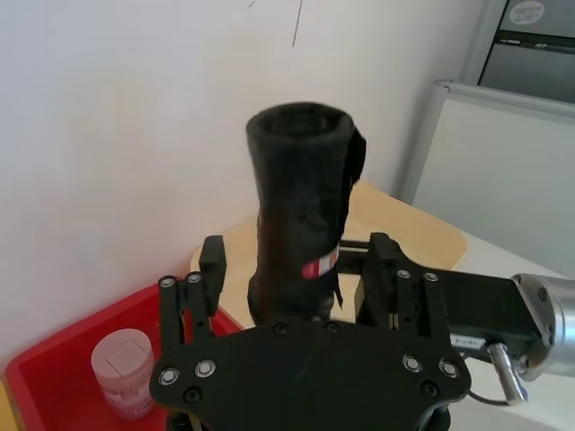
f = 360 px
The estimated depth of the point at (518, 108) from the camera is 29.7 in.
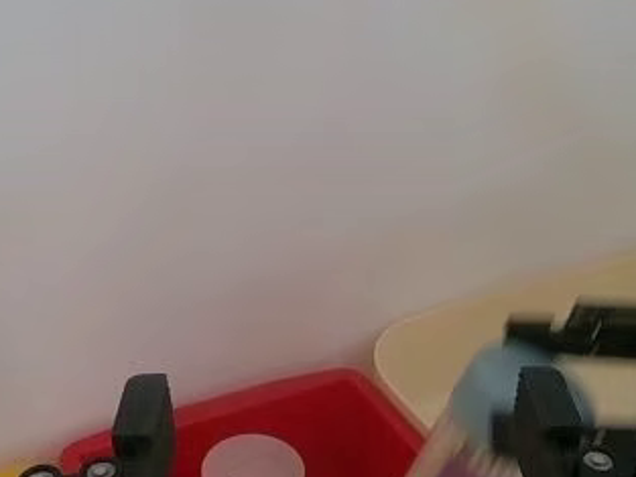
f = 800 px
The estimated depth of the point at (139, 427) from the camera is 6.2 in.
